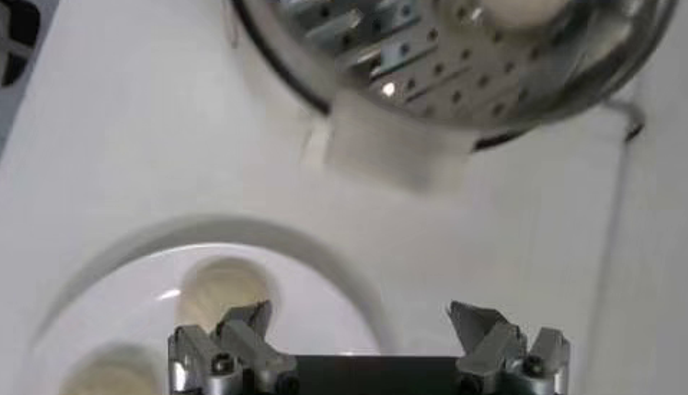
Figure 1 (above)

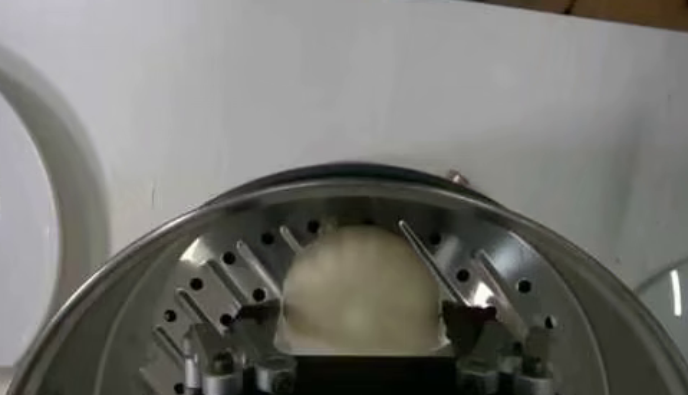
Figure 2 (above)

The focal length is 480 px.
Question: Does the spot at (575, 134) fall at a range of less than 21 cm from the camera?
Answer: Nope

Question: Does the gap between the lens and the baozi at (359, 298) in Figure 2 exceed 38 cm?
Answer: Nope

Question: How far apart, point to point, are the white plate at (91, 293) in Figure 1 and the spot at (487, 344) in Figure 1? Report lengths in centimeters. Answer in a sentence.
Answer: distance from the white plate at (91, 293) in Figure 1 to the spot at (487, 344) in Figure 1 is roughly 33.0 cm

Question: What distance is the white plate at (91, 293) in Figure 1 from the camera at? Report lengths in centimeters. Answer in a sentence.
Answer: The depth of the white plate at (91, 293) in Figure 1 is 37.8 cm.

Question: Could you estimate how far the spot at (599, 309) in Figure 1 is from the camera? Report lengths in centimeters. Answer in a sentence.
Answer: The camera is separated from the spot at (599, 309) in Figure 1 by 51.1 cm.

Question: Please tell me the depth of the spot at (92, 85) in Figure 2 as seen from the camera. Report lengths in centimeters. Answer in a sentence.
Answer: The depth at the spot at (92, 85) in Figure 2 is 38.0 cm.

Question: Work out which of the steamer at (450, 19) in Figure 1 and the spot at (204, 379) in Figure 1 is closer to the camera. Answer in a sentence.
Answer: Between the steamer at (450, 19) in Figure 1 and the spot at (204, 379) in Figure 1, the lens is nearest to the spot at (204, 379) in Figure 1.

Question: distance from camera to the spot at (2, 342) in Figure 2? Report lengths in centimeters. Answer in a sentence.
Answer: The range from the camera to the spot at (2, 342) in Figure 2 is 38.6 cm.

